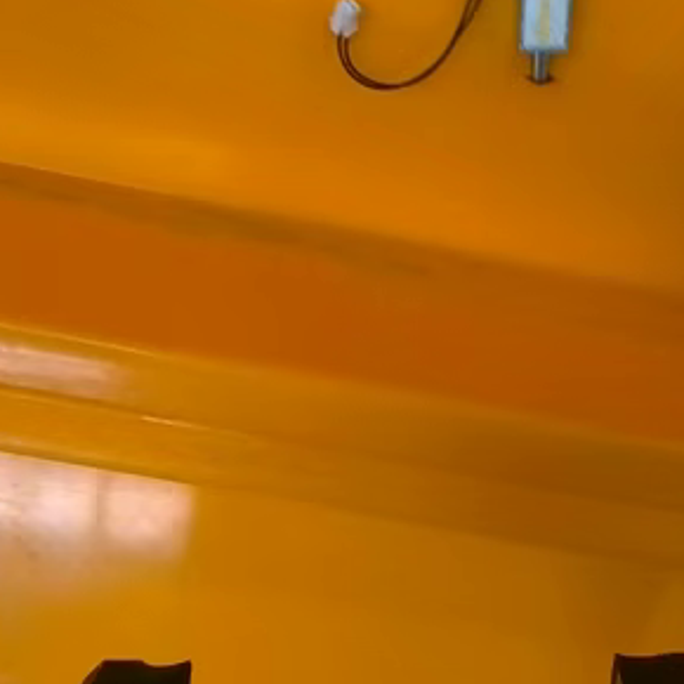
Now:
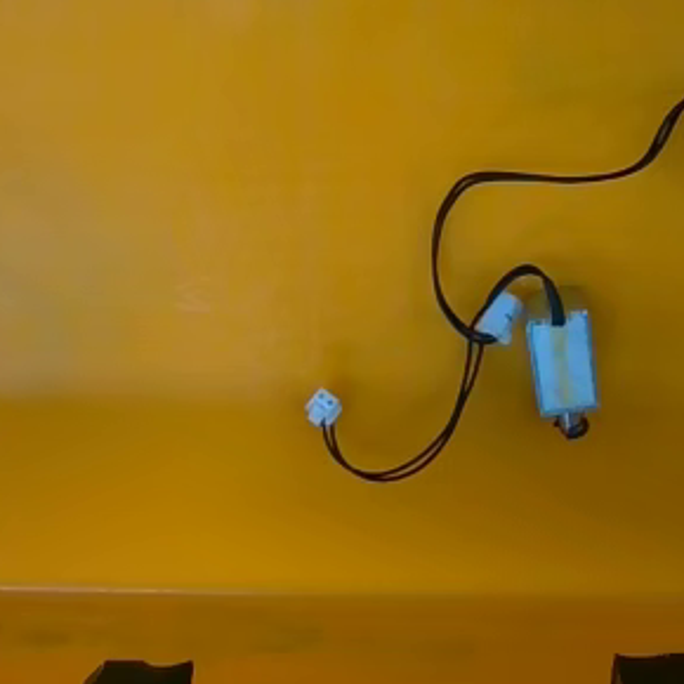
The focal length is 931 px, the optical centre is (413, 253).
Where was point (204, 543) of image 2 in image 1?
[213, 141]
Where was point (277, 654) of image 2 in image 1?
[260, 239]
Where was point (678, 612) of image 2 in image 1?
[595, 280]
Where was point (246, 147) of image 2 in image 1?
out of view
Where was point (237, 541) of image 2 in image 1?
[242, 143]
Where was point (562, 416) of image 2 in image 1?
[535, 57]
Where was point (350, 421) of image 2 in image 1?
[362, 38]
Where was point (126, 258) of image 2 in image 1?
out of view
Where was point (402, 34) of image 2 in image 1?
out of view
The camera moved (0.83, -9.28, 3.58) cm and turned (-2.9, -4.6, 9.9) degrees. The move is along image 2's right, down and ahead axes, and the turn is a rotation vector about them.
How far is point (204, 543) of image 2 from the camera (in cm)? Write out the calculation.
Match in image 1: (213, 141)
Lens distortion: small
Without the rotation = (213, 141) rotated by (2.9, 4.6, -9.9) degrees = (269, 125)
Parallax in y = 125 - 543 = -418 px
Pixels from centre = 125 - 253 = -128 px
Depth = (focal length · move down - pixels from centre · move ahead) / parallax = (931 · (-9.28) - (-128) · 3.58) / (-418) = (-8639.68 - (-458.24)) / (-418) = -8181.44 / (-418) = 19.6 cm
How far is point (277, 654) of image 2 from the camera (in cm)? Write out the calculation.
Match in image 1: (260, 239)
Lens distortion: small
Without the rotation = (260, 239) rotated by (2.9, 4.6, -9.9) degrees = (331, 212)
Parallax in y = 212 - 654 = -442 px
Pixels from centre = 212 - 253 = -41 px
Depth = (focal length · move down - pixels from centre · move ahead) / parallax = (931 · (-9.28) - (-41) · 3.58) / (-442) = (-8639.68 - (-146.78)) / (-442) = -8492.9 / (-442) = 19.2 cm
